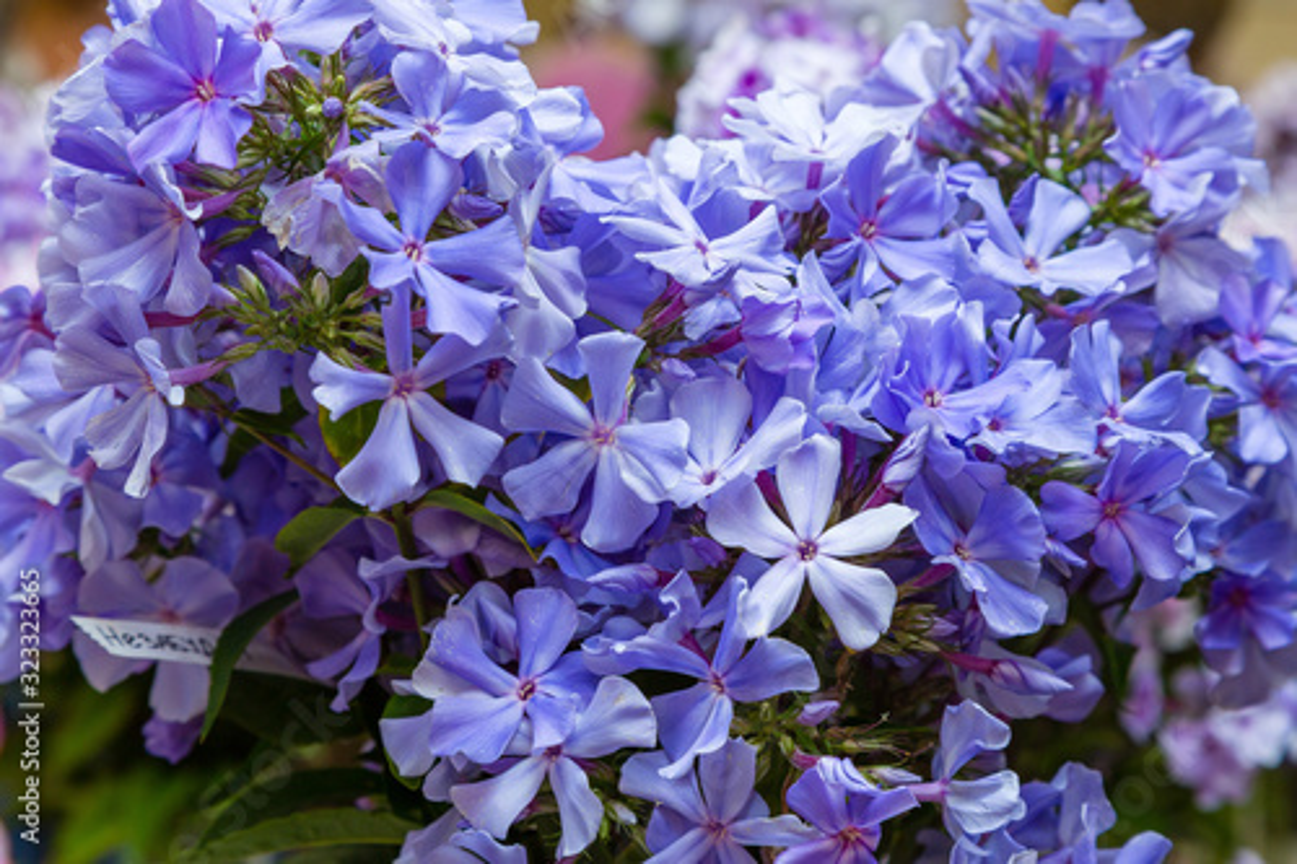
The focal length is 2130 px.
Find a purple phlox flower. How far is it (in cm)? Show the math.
Location: (595, 444)
Edges: (577, 346), (629, 546)
Size in pixels = √((629 − 577)² + (546 − 346)²) = 207 px
Real size ≈ 2.8 cm
Distance from the camera = focal length × real size ÷ size in pixels = 2130 × 2.8 ÷ 207 = 28.8 cm
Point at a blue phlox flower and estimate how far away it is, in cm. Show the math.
Location: (712, 675)
Edges: (592, 668), (810, 660)
Size in pixels = √((810 − 592)² + (668 − 660)²) = 218 px
Real size ≈ 2.9 cm
Distance from the camera = focal length × real size ÷ size in pixels = 2130 × 2.9 ÷ 218 = 28.3 cm
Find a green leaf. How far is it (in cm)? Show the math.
Location: (307, 834)
Edges: (182, 857), (418, 823)
Size in pixels = √((418 − 182)² + (857 − 823)²) = 238 px
Real size ≈ 3.8 cm
Distance from the camera = focal length × real size ÷ size in pixels = 2130 × 3.8 ÷ 238 = 34.0 cm
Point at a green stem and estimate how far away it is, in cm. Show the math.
Location: (411, 574)
Edges: (398, 504), (426, 649)
Size in pixels = √((426 − 398)² + (649 − 504)²) = 148 px
Real size ≈ 2.1 cm
Distance from the camera = focal length × real size ÷ size in pixels = 2130 × 2.1 ÷ 148 = 30.2 cm
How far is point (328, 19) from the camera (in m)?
0.292
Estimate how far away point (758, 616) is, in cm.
28.1
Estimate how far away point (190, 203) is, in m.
0.294
